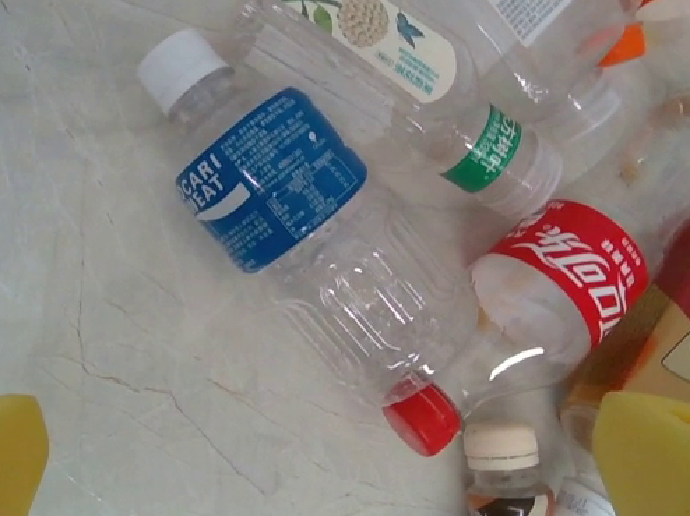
Operator: Estimate the actual length of the blue-labelled bottle. Report lengths in centimetres. Digits only.
Robot: 16.2
Operator: Could you tell me the width of the blue-labelled bottle, in centimetres? Digits only.
Robot: 6.0
Operator: How far is the blue-labelled bottle from where the picture was taken, in centimetres? Digits only.
Robot: 18.8
